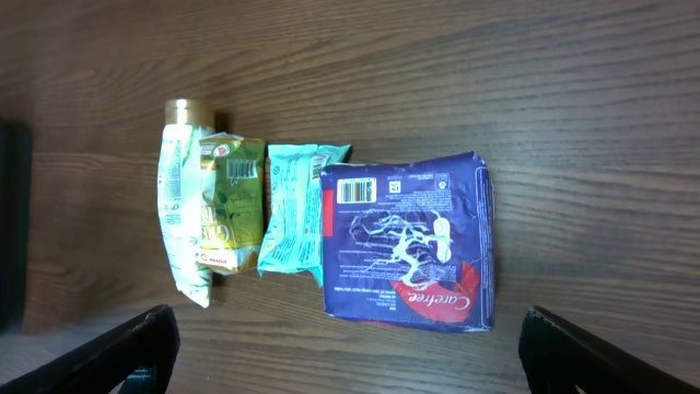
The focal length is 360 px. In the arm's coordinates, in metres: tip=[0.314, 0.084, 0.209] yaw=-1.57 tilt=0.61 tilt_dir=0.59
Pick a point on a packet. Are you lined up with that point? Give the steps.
Packet: pixel (290, 253)
Spot straight below the gripper: (434, 261)
Error right in the picture: about -0.132 m
Error up in the picture: about -0.002 m
Picture right, in the arm's axes = (cos(yaw), sin(yaw)) = (cos(-1.57), sin(-1.57)) = (0.001, -1.000)
Picture up, in the arm's axes = (-sin(yaw), cos(yaw)) = (1.000, 0.001)
Move = error right * picture right + error up * picture up = -0.132 * (0.001, -1.000) + (-0.002) * (1.000, 0.001) = (-0.002, 0.132) m
New position = tip + move = (0.314, 0.084) + (-0.002, 0.132) = (0.312, 0.216) m
Length of the move = sqrt((-0.002)^2 + 0.132^2) = 0.132 m
Lined up (within 0.02 m)? 0.132 >= 0.02, so no
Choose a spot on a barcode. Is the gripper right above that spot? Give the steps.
Barcode: pixel (356, 189)
Spot straight below the gripper: (434, 261)
Error right in the picture: about -0.059 m
Error up in the picture: about 0.052 m
Picture right, in the arm's axes = (cos(yaw), sin(yaw)) = (cos(-1.57), sin(-1.57)) = (0.001, -1.000)
Picture up, in the arm's axes = (-sin(yaw), cos(yaw)) = (1.000, 0.001)
Move = error right * picture right + error up * picture up = -0.059 * (0.001, -1.000) + 0.052 * (1.000, 0.001) = (0.052, 0.059) m
New position = tip + move = (0.314, 0.084) + (0.052, 0.059) = (0.366, 0.143) m
Length of the move = sqrt(0.052^2 + 0.059^2) = 0.079 m
Lined up (within 0.02 m)? 0.079 >= 0.02, so no
